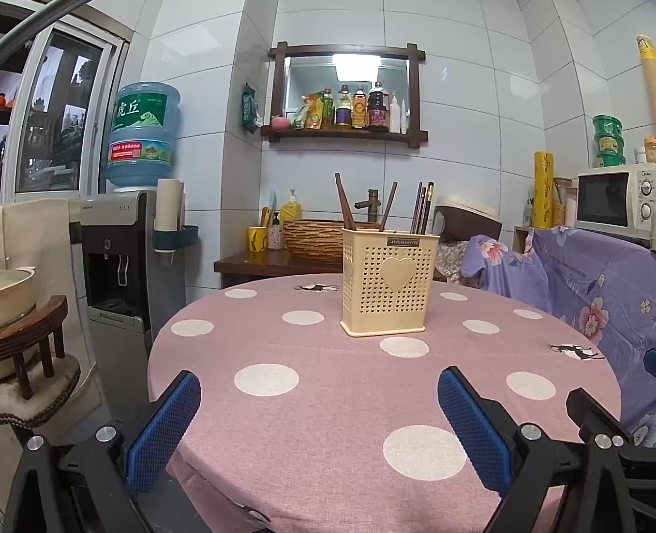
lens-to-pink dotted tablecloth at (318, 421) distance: 23.6 centimeters
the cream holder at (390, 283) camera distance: 42.2 centimeters
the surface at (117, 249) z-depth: 78.5 centimeters
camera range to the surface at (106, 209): 75.4 centimeters
